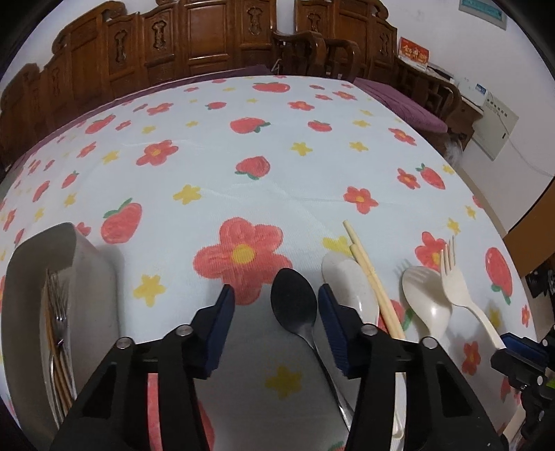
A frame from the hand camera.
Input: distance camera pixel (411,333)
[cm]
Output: 12.6
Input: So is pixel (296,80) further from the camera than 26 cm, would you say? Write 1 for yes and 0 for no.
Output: 1
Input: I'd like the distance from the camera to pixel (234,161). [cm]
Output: 21.3
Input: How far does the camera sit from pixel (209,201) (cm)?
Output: 18.0
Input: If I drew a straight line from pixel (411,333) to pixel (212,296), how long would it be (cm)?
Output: 15.0
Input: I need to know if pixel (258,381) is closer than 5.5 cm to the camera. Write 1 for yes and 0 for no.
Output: 0
